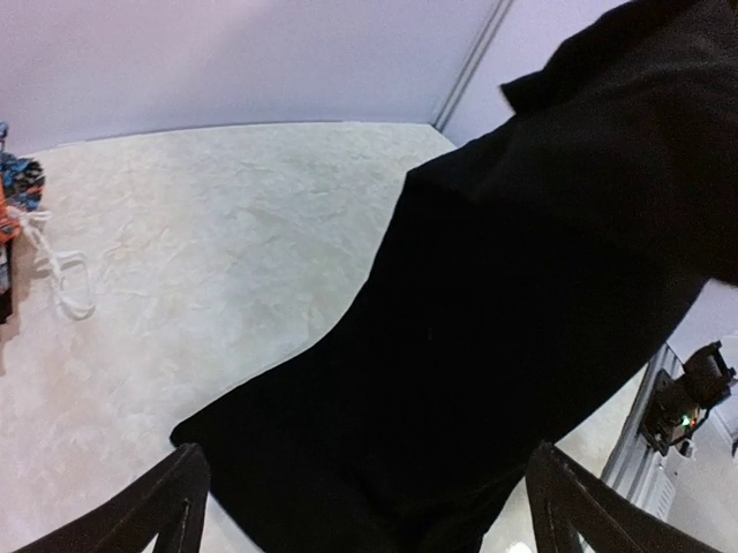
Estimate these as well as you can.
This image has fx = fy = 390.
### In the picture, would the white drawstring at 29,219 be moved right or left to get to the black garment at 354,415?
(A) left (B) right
B

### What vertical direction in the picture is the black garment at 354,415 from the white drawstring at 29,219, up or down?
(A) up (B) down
B

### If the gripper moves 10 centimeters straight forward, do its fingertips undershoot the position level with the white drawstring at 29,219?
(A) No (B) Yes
B

